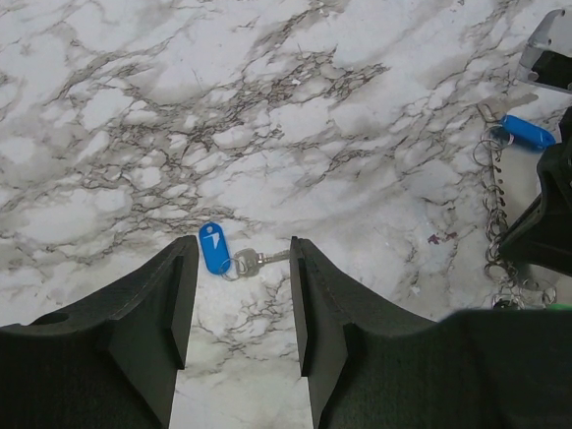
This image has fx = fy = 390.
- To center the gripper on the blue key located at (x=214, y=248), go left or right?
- Easy: left.
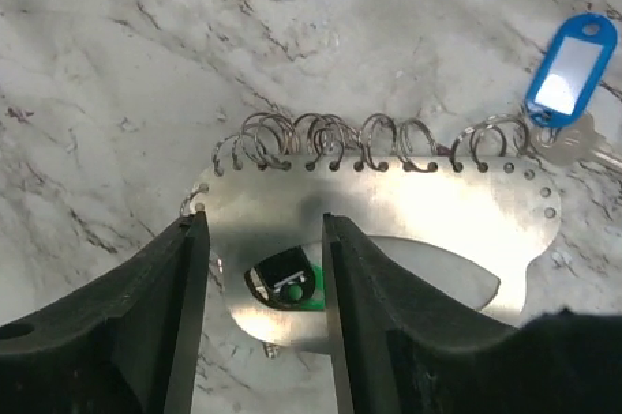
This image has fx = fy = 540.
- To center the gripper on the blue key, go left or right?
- Easy: right.
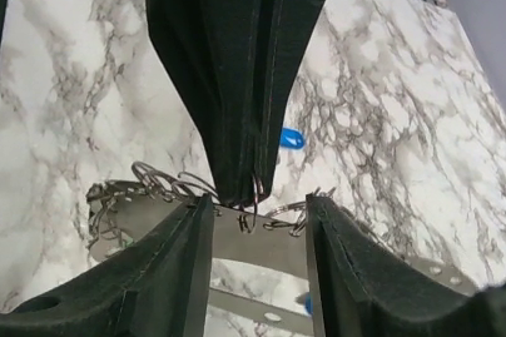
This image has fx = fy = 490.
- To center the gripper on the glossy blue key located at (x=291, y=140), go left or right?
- Easy: right.
